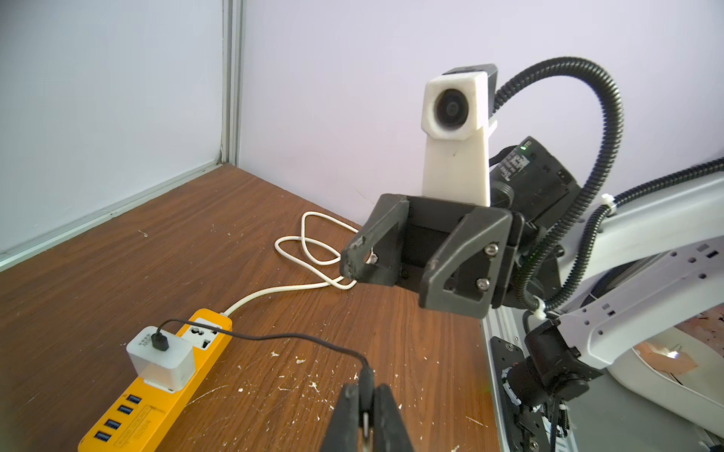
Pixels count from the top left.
Homework: in the wrist camera image, how far above or below the gripper axis is the orange plastic power strip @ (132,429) (cm)? Use a full sentence.
In the gripper's frame, the orange plastic power strip sits relative to its pointing line, up or down, at 16.1 centimeters down.
From the fingertips, how far forward (along the gripper axis) is the orange plastic power strip (cm)? Use a full sentence.
The forward distance from the fingertips along the gripper's axis to the orange plastic power strip is 7.6 centimeters.
Advance the TCP 14 centimeters along its approach direction: would it remain short of the white cube charger @ (167,368)? Yes or no?
no
The white cube charger @ (167,368) sideways from the fingers: how far (cm)? Use a full sentence.
The arm's lateral step to align the jaws with the white cube charger @ (167,368) is 18.4 centimeters left.
If I wanted my jaws lined up with the orange plastic power strip, how far would I slide sideways (cm)? Use a full sentence.
Measured sideways from the fingers, the position of the orange plastic power strip is 21.6 centimeters left.
